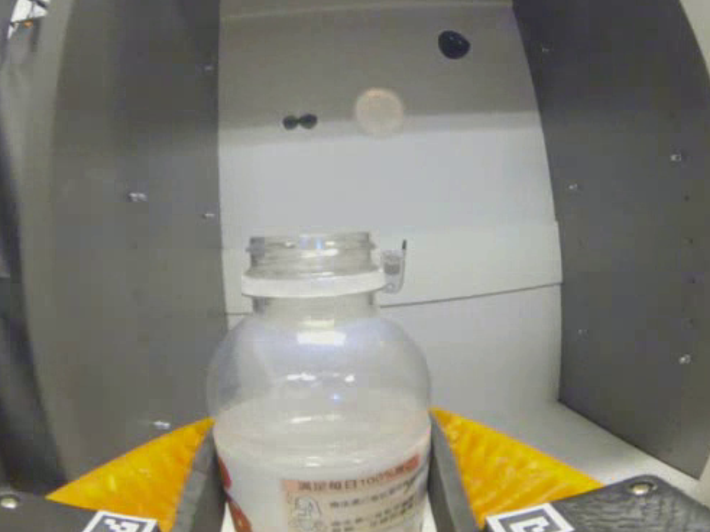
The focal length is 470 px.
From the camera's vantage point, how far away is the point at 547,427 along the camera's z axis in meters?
0.454

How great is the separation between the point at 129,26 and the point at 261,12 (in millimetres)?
297

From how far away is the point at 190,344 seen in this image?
0.360 metres

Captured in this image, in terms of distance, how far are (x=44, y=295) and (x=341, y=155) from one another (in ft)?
1.225

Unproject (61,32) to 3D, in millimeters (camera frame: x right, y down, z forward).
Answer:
(-142, -121, 161)

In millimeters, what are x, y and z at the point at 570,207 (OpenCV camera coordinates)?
(236, -62, 463)

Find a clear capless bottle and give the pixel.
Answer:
(320, 457)

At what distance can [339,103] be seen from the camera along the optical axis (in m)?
0.483

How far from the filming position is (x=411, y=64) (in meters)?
0.484

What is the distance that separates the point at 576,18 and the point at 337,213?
1.114ft

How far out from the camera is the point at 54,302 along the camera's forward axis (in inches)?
6.81

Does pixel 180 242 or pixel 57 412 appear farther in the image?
pixel 180 242

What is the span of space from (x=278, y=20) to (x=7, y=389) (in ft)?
3.233

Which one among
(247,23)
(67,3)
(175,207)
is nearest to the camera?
(67,3)

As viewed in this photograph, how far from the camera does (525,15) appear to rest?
1.485ft

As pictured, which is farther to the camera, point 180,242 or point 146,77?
point 180,242

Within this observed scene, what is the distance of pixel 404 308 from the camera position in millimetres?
499

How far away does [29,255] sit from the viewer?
0.168 meters
